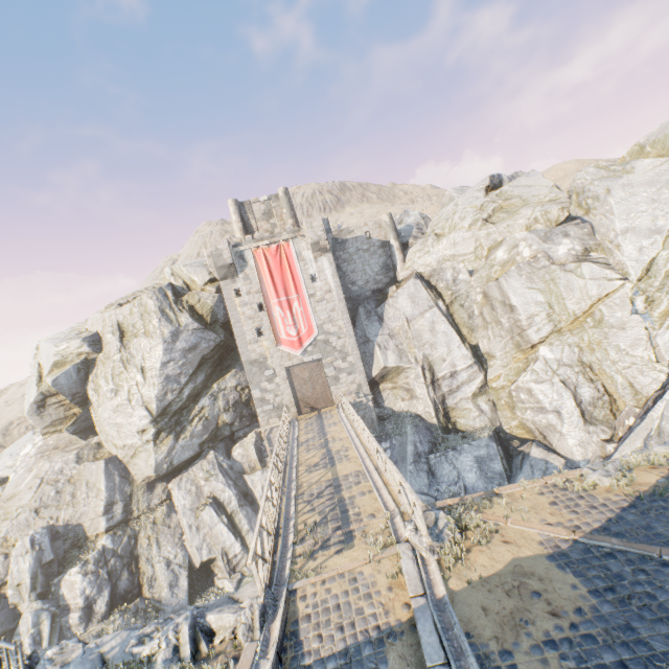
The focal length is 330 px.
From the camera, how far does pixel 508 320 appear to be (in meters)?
22.6

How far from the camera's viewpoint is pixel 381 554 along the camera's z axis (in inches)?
341

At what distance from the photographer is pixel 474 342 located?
989 inches

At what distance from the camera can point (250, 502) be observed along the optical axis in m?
24.6

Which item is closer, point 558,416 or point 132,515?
point 558,416

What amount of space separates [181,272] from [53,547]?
21.5 metres

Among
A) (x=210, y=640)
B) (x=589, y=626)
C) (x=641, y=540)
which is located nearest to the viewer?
(x=589, y=626)

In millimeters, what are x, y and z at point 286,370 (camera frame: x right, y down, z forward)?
(-3772, 2860, 26531)

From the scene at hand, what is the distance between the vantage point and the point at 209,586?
2208 centimetres

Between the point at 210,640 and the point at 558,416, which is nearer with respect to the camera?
the point at 210,640

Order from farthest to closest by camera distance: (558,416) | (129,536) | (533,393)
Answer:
(129,536) → (533,393) → (558,416)

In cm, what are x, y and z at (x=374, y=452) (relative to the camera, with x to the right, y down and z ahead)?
(167, 489, 1390)

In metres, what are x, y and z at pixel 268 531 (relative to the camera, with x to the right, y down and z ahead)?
(-2.00, 5.93, 10.07)

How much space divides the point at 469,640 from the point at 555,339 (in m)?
18.4

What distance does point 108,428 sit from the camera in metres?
25.8

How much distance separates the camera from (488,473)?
20.7 m

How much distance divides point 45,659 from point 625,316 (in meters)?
25.5

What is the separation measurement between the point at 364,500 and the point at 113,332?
25.8 m

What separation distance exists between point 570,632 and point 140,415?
2635 cm

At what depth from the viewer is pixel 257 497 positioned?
2445 centimetres

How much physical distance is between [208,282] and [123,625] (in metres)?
23.5

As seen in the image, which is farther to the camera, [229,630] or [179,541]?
[179,541]

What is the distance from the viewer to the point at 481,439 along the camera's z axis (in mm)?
21859
